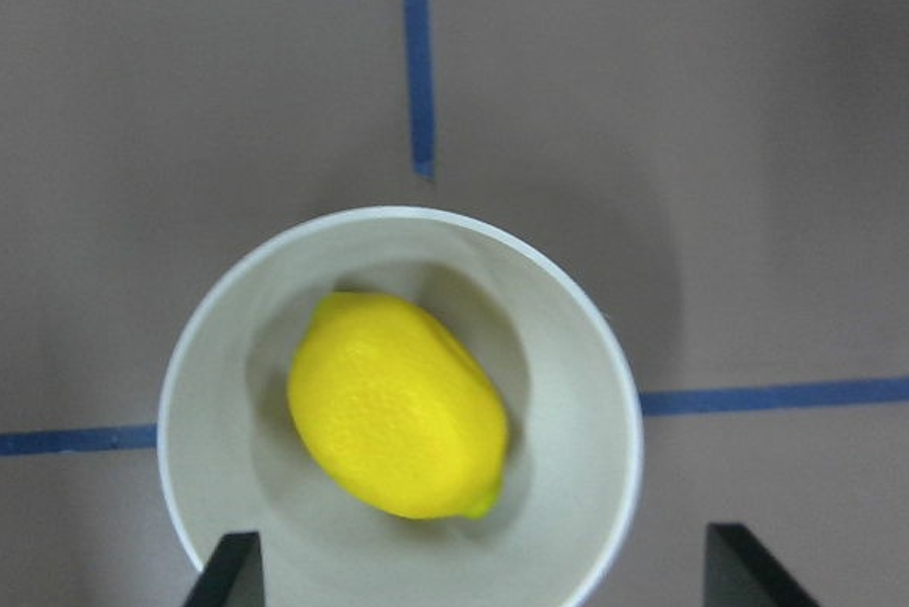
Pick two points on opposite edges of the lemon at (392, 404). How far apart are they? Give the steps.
True span: about 8.7 cm
Edge pixels: (294, 358), (503, 457)
Apparent span = sqrt((503 - 294)^2 + (457 - 358)^2) = 231 px
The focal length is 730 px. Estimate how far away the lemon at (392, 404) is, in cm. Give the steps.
Depth = focal length * true span / apparent span = 730 * 8.7 / 231 = 27.5 cm
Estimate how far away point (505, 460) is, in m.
0.309
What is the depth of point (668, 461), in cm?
31.9
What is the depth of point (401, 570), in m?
0.286
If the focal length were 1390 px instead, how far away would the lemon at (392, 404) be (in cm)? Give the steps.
Depth = focal length * true span / apparent span = 1390 * 8.7 / 231 = 52.4 cm
